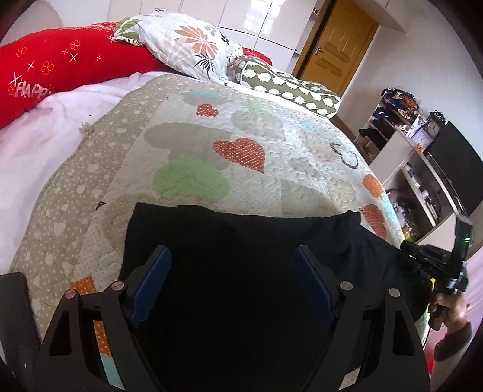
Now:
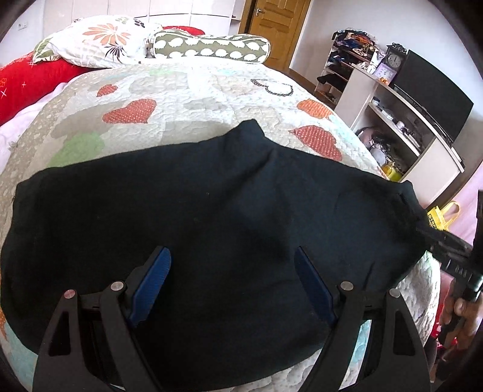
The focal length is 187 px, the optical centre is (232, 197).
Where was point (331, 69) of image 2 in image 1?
[373, 124]
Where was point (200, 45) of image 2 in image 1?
[284, 87]
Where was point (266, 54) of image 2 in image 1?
[335, 112]
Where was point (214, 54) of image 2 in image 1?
[293, 100]
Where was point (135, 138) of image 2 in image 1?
[259, 189]
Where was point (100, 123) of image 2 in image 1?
[211, 151]
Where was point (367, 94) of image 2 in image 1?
[402, 158]
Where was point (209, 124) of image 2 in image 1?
[312, 191]
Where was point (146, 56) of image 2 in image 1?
[229, 78]
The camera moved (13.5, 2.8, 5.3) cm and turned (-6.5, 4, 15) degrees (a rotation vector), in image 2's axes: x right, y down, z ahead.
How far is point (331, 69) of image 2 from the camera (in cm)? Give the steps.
Match in image 1: (373, 124)
Lens distortion: too large to triangulate
Depth ~ 153.7 cm
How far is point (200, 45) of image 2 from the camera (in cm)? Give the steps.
Match in image 1: (284, 87)
Lens distortion: too large to triangulate
Depth ~ 44.8 cm
